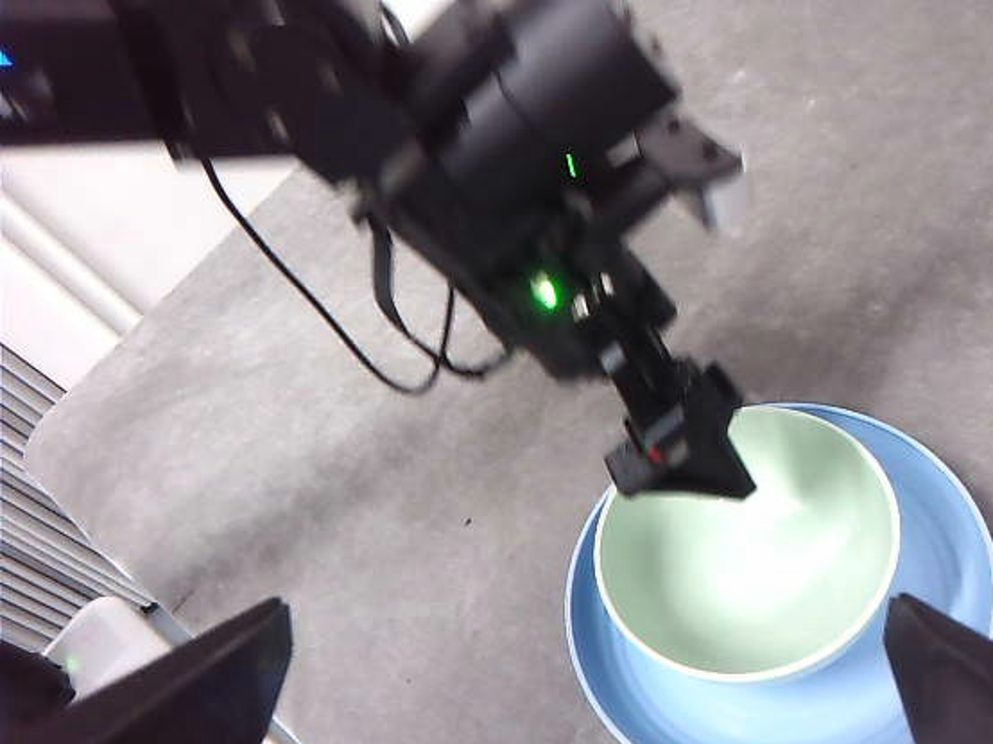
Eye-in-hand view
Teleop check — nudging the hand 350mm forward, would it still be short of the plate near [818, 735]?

No

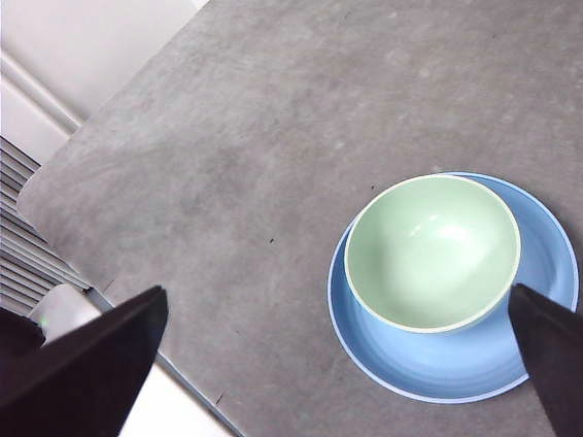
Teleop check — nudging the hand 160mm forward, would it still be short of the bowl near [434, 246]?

Yes

